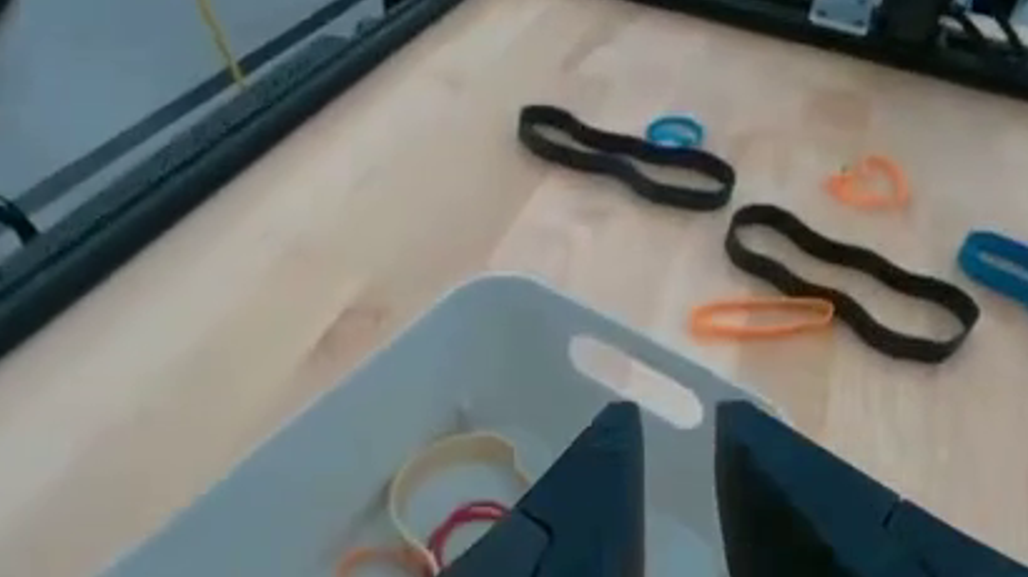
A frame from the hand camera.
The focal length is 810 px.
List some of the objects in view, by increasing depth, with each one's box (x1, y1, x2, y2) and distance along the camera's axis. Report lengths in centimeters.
beige rubber band: [389, 431, 532, 574], 33.2 cm
black rubber band: [725, 203, 980, 364], 44.1 cm
orange rubber band: [825, 156, 910, 211], 53.0 cm
black rubber band: [519, 105, 735, 211], 53.3 cm
blue rubber band: [644, 115, 705, 148], 55.0 cm

